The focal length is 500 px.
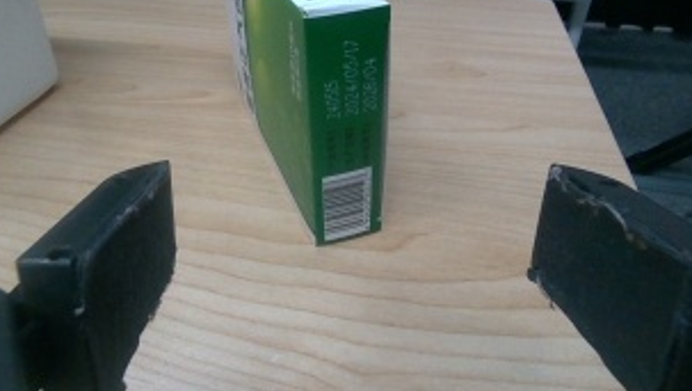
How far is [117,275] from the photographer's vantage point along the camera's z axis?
0.228 ft

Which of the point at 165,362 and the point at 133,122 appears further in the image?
the point at 133,122

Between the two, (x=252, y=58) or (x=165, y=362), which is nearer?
(x=165, y=362)

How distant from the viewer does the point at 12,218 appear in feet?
0.662

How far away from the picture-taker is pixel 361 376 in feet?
0.503

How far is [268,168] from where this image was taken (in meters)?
0.235

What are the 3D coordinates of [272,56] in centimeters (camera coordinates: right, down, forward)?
(-2.8, -5.2, 18.3)

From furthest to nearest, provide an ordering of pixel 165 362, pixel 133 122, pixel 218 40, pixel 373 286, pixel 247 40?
pixel 218 40
pixel 133 122
pixel 247 40
pixel 373 286
pixel 165 362

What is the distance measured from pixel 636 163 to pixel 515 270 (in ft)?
4.178

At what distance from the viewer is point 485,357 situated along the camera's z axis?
0.161 metres

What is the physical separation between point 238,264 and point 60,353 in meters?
0.124

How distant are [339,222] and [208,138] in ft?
0.336

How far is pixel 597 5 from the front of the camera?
71.36 inches

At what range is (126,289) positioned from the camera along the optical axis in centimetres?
7.3

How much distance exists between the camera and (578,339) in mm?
168

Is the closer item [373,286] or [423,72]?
[373,286]

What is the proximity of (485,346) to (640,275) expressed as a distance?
0.314 feet

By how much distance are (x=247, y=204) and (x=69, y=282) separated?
0.508ft

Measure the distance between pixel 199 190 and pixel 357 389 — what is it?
0.115 meters

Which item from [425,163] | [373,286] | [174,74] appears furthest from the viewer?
[174,74]

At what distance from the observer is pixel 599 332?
8.5 centimetres

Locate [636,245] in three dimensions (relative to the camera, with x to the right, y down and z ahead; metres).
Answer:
(0.042, 0.007, 0.076)

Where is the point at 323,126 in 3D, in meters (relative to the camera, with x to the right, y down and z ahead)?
(-0.008, -0.023, 0.162)
